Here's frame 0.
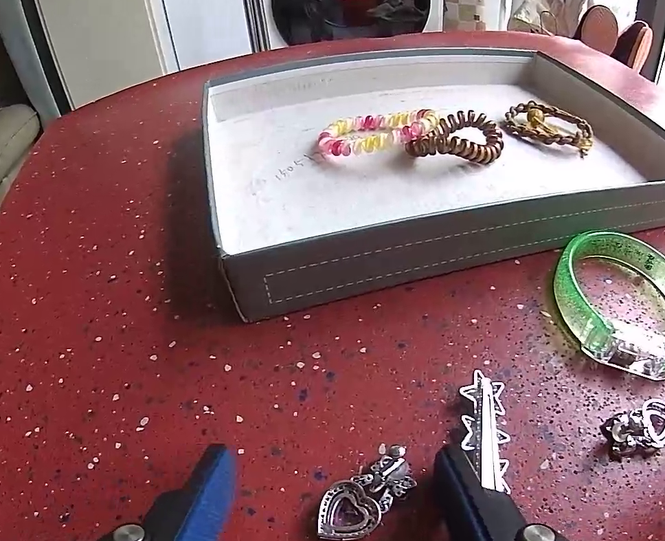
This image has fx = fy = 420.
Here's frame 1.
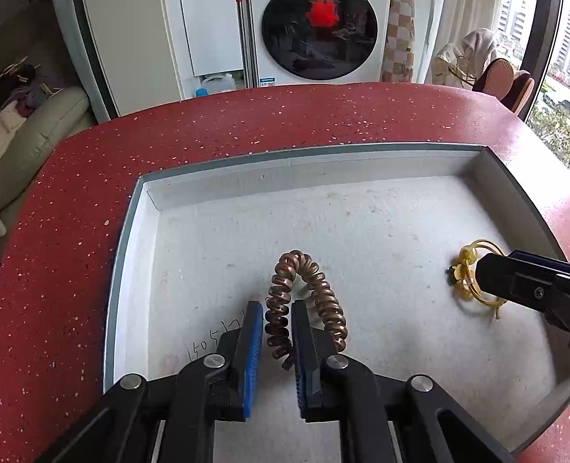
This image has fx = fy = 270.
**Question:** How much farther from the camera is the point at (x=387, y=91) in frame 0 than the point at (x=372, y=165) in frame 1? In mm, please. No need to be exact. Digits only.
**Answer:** 126

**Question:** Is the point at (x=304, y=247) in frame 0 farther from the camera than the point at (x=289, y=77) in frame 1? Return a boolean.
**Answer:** false

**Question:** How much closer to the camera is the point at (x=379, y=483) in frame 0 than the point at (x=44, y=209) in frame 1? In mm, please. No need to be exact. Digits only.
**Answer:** 99

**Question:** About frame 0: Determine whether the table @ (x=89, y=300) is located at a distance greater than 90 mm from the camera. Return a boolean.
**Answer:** true

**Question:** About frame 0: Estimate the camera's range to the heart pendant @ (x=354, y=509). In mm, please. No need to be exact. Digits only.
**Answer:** 106

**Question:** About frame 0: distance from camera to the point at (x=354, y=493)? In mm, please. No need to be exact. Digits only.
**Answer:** 110

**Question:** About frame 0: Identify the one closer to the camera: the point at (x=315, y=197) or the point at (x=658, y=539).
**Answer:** point at (x=658, y=539)

